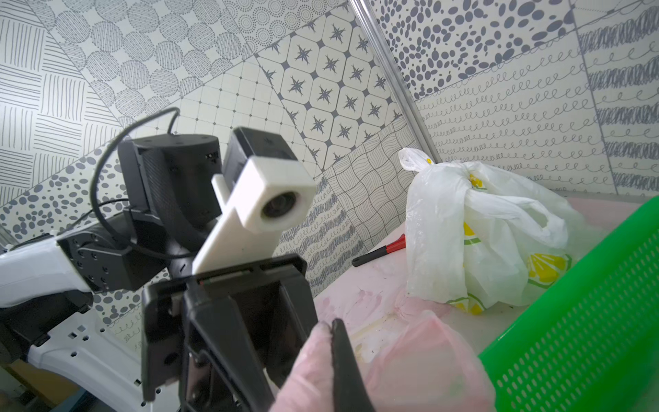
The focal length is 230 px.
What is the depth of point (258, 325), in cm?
14.7
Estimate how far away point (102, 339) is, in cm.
32.6
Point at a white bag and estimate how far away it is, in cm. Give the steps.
Location: (438, 249)
Opposite edges: (469, 312), (510, 172)
Span in the image = sqrt((510 - 469)^2 + (312 - 172)^2) = 146 px
Physical span ≈ 20.8 cm
Distance = focal length * physical span / span in the image = 230 * 20.8 / 146 = 32.8 cm
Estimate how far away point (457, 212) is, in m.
0.315
